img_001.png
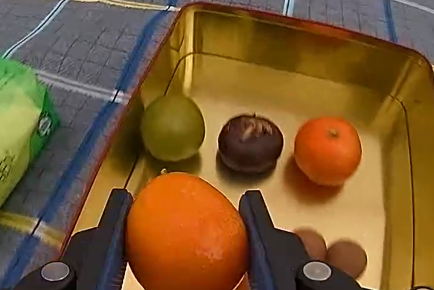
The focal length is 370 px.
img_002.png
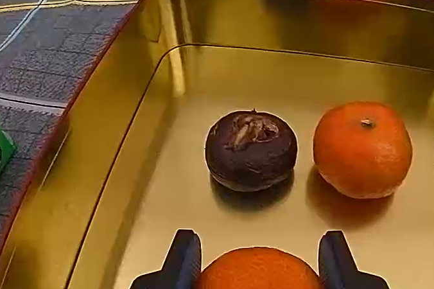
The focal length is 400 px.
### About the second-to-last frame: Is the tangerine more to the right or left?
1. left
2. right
2.

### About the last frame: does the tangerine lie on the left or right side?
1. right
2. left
1.

